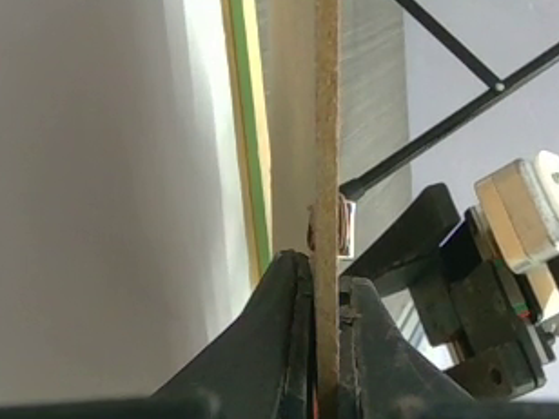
Please report the distance between the lens and the spot at [347, 180].
25.9 inches
Is the spot at [55, 378] nearer the camera than the spot at [162, 312] is? Write 1 for yes and 0 for no.
1
how far is it the spot at [347, 180] to the spot at [365, 49]
5.0 inches
Checking: how far is the spot at [82, 236] from my camera right now?
13.1 inches
I want to know how far the spot at [365, 49] is from the camera.
27.5 inches
What's the 3D distance the spot at [244, 229] to the spot at [162, 312]?
3.8 inches
So which is further, the spot at [244, 229] or the spot at [64, 265]?
the spot at [244, 229]
